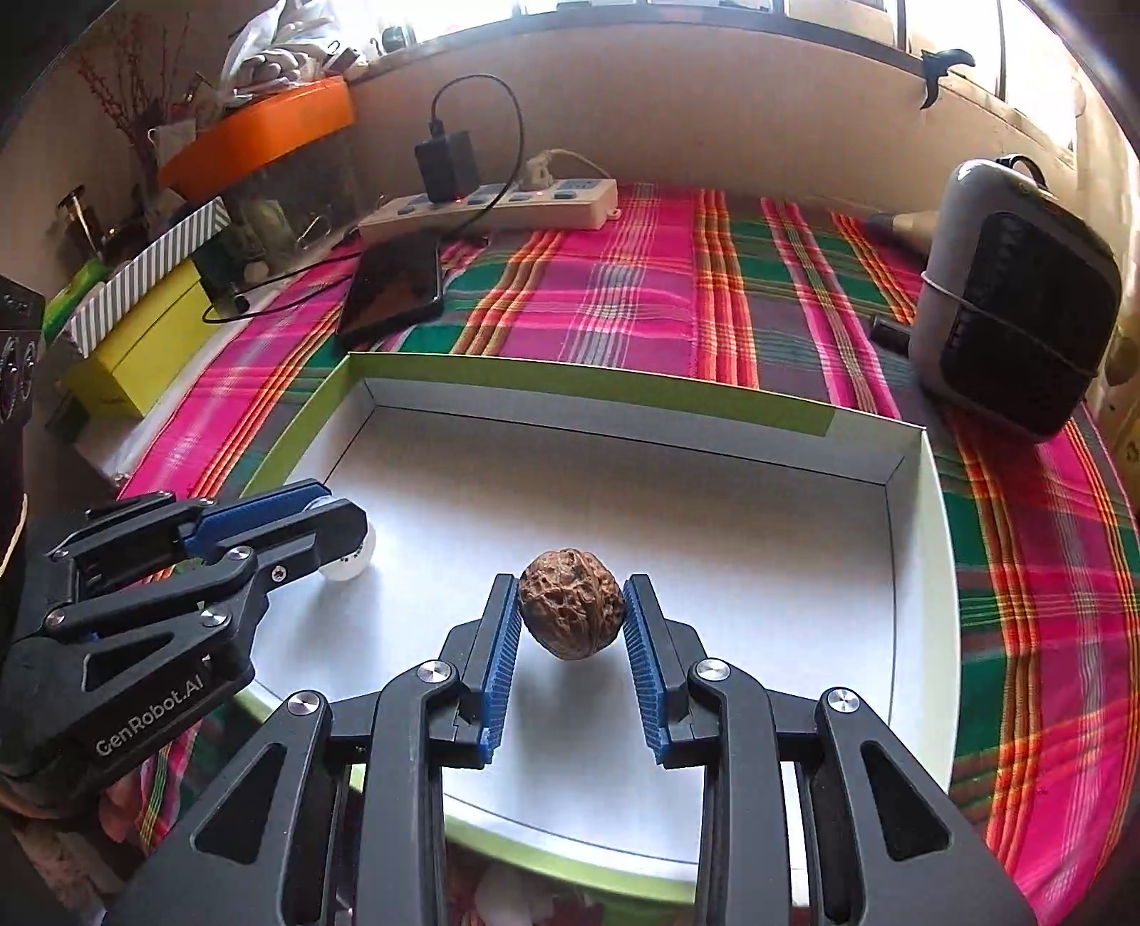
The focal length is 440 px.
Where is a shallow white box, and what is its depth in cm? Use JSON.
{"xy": [785, 526], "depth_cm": 13.6}
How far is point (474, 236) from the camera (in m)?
0.32
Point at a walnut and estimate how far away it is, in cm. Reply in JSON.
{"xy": [571, 605], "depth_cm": 10.7}
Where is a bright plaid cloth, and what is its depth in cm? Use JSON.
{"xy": [702, 284], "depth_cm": 23.6}
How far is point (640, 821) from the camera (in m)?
0.09
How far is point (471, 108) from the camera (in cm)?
35.2
